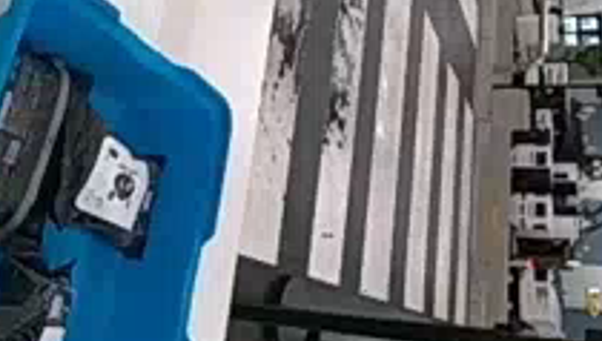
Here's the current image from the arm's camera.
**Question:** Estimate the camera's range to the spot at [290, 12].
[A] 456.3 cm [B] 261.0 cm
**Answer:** B

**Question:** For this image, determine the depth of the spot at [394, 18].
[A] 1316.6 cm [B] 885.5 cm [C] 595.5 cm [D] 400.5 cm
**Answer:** D

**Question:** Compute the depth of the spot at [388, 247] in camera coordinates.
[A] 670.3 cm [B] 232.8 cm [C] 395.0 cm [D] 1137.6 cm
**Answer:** C

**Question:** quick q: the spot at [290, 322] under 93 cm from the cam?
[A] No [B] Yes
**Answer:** A

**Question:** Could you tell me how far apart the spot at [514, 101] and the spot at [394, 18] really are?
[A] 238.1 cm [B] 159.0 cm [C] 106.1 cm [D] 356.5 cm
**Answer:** D

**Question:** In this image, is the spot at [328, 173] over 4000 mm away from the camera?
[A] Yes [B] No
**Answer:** B

